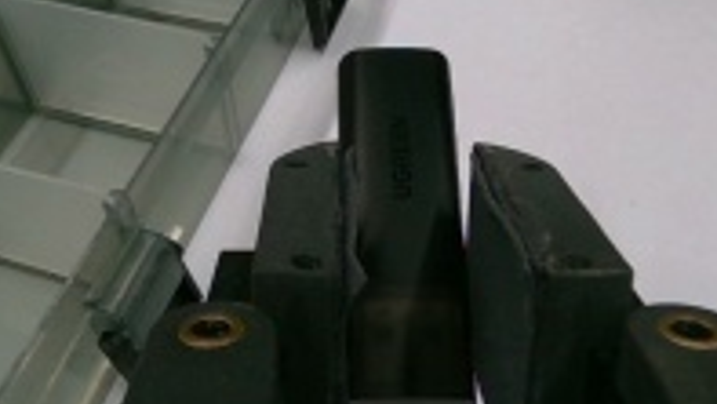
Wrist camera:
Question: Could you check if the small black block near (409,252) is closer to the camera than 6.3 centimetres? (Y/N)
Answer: N

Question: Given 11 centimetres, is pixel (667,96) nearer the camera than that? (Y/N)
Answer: N

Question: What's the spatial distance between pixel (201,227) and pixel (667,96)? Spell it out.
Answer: fourteen centimetres

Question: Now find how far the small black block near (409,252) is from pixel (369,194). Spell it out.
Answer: one centimetre

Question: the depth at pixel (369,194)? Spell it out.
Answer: ten centimetres

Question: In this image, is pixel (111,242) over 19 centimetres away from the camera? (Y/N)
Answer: N

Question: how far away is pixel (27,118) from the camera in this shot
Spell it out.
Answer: twenty-three centimetres

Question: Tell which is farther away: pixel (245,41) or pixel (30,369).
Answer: pixel (245,41)

